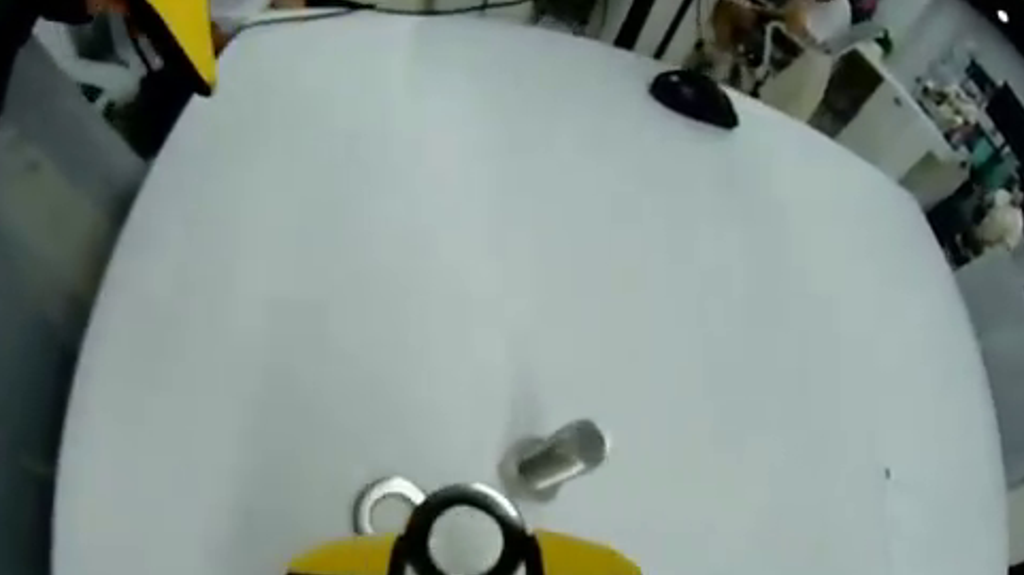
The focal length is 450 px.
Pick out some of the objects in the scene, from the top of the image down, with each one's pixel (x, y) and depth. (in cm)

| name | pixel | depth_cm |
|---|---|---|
| black computer mouse | [692, 94] | 35.9 |
| silver metal bolt | [537, 467] | 17.0 |

